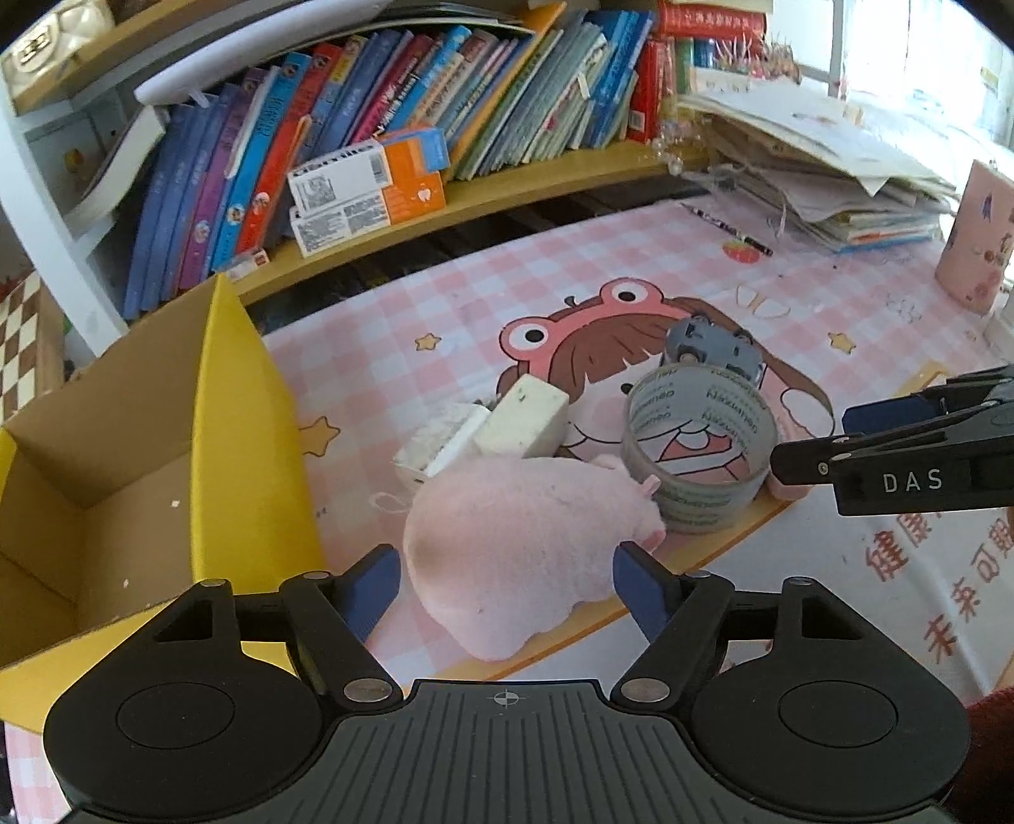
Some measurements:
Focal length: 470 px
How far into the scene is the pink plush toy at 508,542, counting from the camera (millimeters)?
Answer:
165 mm from the camera.
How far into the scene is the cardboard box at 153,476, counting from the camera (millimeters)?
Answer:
298 mm from the camera.
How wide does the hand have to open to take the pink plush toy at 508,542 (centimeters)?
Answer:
I'd estimate 7.0 cm.
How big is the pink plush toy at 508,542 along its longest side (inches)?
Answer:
It comes to about 3.9 in.
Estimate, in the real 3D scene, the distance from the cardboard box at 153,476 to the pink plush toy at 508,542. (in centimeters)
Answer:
That's roughly 31.2 cm.
